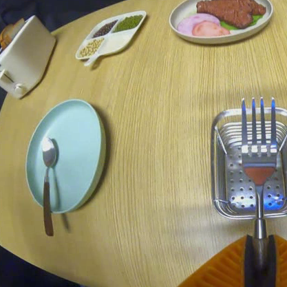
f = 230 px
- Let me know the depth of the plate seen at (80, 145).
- 40.0 cm
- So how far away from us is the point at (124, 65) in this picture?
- 44.1 cm
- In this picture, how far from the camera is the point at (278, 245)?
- 10.3 cm
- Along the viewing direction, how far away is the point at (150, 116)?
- 35.7 cm
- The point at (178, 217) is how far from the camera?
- 28.5 cm
